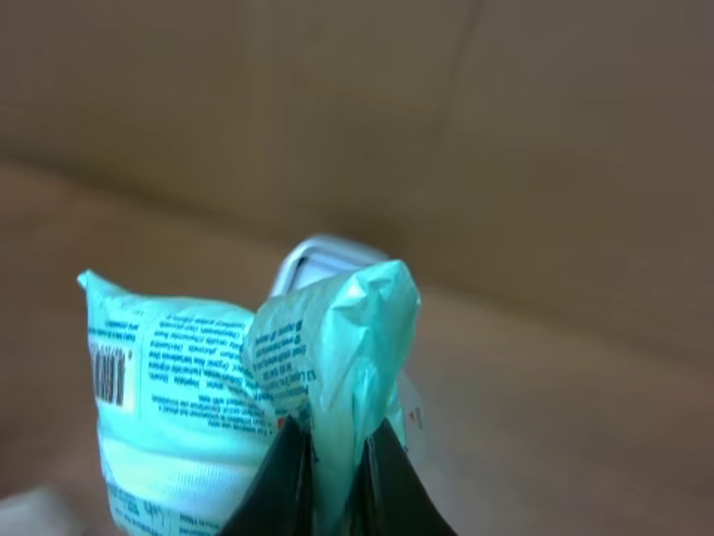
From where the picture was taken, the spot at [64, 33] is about thirty-eight centimetres away.
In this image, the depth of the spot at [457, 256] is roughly forty-seven centimetres.
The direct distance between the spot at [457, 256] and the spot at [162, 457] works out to thirty-nine centimetres.
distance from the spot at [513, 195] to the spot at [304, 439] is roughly thirty-five centimetres
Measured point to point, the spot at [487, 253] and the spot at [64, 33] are forty-one centimetres apart.
